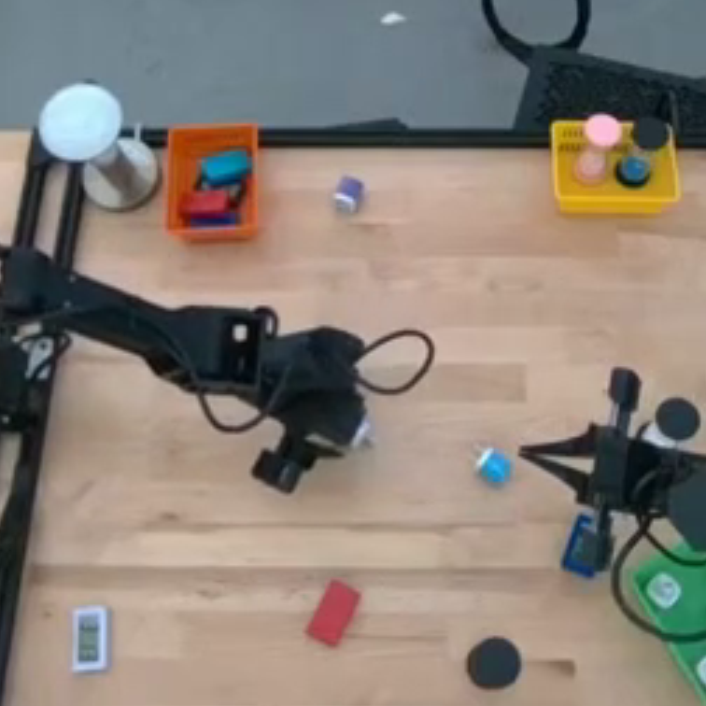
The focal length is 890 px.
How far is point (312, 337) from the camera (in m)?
0.828
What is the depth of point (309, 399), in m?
0.910
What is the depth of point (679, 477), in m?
0.751
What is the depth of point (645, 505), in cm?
72.0
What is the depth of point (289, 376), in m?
0.839
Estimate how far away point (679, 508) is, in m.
0.752
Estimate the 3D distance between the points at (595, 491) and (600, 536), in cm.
4.4
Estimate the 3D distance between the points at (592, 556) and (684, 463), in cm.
11.1
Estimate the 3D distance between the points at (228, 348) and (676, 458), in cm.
40.9
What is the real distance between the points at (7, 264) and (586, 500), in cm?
52.1
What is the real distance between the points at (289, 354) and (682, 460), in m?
0.357
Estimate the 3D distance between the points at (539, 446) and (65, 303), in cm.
42.9
